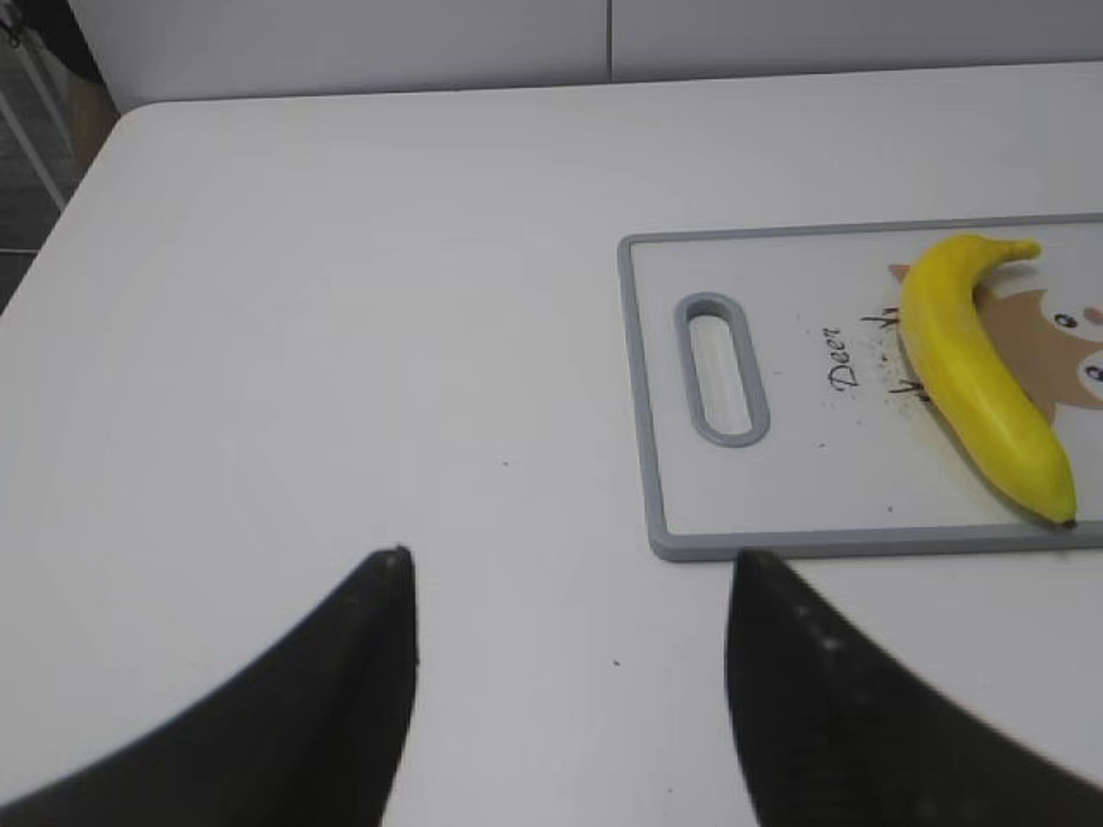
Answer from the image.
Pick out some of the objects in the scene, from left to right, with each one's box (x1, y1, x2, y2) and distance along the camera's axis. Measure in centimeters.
1. white cutting board: [620, 215, 1103, 560]; 41.8 cm
2. yellow banana: [900, 234, 1077, 524]; 38.8 cm

